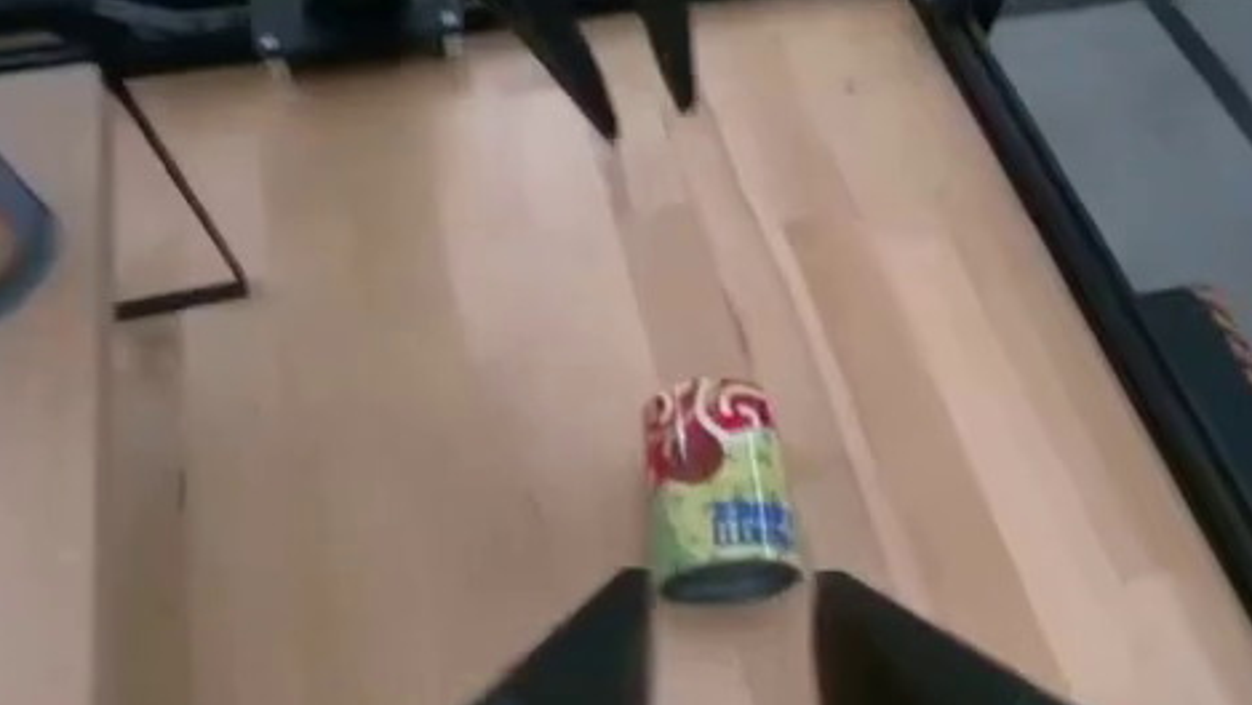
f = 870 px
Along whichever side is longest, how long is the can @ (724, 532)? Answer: 9.9 cm
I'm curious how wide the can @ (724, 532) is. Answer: 5.7 cm
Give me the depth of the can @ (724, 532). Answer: 34.9 cm
